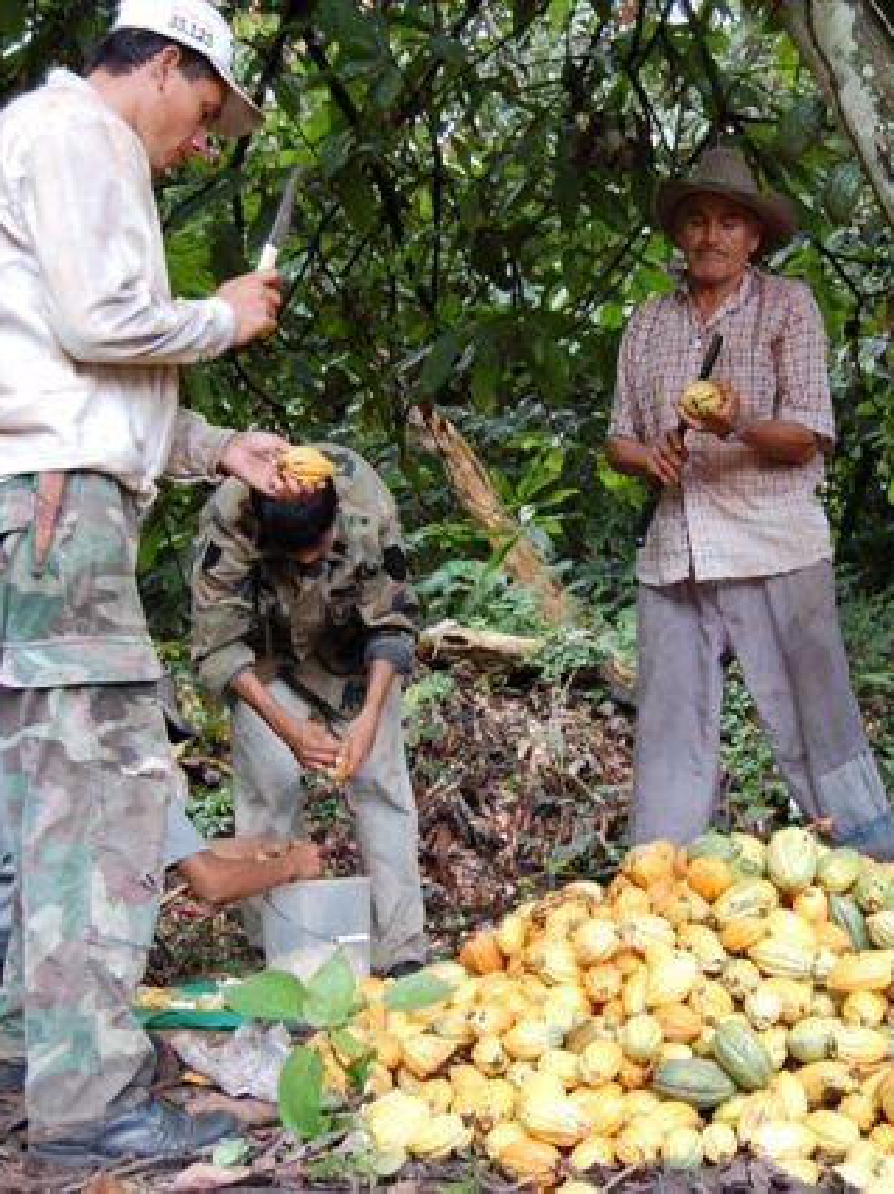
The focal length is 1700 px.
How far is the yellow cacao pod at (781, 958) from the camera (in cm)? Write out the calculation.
Edges: (747, 950), (815, 964)
True size ~ 10.8 cm
Apparent size = sqrt((815 - 747)**2 + (964 - 950)**2) = 69 px
Distance = focal length * true size / apparent size = 1700 * 10.8 / 69 = 266.1 cm
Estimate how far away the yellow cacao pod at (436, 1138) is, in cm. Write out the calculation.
Edges: (411, 1140), (471, 1140)
True size ~ 8.5 cm
Apparent size = 471 - 411 = 60 px
Distance = focal length * true size / apparent size = 1700 * 8.5 / 60 = 240.8 cm
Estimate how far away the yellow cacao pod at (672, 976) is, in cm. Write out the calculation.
Edges: (673, 952), (673, 1005)
True size ~ 8.3 cm
Apparent size = 1005 - 952 = 53 px
Distance = focal length * true size / apparent size = 1700 * 8.3 / 53 = 266.2 cm
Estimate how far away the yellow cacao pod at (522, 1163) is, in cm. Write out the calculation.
Edges: (501, 1148), (557, 1183)
True size ~ 9.3 cm
Apparent size = sqrt((557 - 501)**2 + (1183 - 1148)**2) = 66 px
Distance = focal length * true size / apparent size = 1700 * 9.3 / 66 = 239.5 cm
